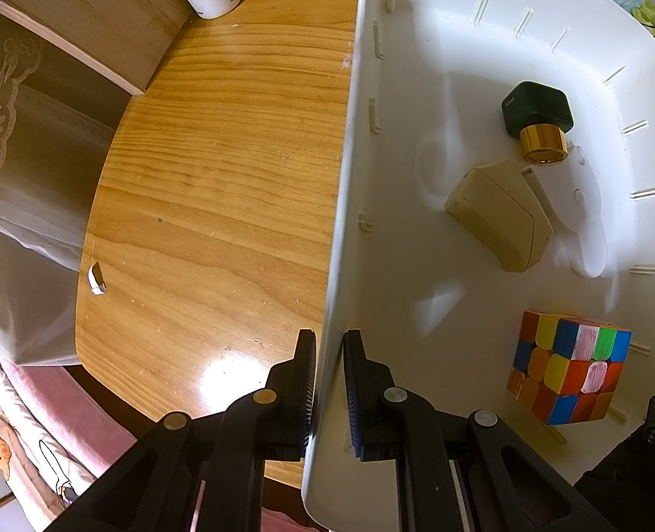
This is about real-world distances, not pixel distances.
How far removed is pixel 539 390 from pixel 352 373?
0.116 meters

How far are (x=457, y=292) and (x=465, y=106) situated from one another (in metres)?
0.126

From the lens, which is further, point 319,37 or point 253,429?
point 319,37

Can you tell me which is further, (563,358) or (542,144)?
(542,144)

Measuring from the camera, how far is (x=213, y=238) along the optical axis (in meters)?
0.216

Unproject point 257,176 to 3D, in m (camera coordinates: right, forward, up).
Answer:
(-0.053, 0.211, 0.068)

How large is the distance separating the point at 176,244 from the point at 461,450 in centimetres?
23.7

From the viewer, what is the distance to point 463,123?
0.164 m

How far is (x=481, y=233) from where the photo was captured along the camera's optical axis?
0.496 feet

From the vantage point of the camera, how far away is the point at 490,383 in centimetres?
15.8

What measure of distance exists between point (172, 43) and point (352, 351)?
0.346 metres

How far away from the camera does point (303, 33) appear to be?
0.668 ft

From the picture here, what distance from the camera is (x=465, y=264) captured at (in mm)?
165

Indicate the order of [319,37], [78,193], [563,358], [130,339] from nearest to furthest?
1. [563,358]
2. [319,37]
3. [130,339]
4. [78,193]

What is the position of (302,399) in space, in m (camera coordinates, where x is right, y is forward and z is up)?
(-0.007, 0.077, -0.038)

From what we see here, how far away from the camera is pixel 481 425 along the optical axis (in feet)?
0.206

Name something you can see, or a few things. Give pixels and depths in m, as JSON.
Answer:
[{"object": "beige rounded case", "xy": [500, 214], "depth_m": 0.141}, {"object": "white plastic bin", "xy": [421, 280], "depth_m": 0.170}, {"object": "gold cap", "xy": [544, 144], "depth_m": 0.130}, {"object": "multicoloured puzzle cube", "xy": [569, 368], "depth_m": 0.098}]

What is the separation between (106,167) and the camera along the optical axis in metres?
0.229
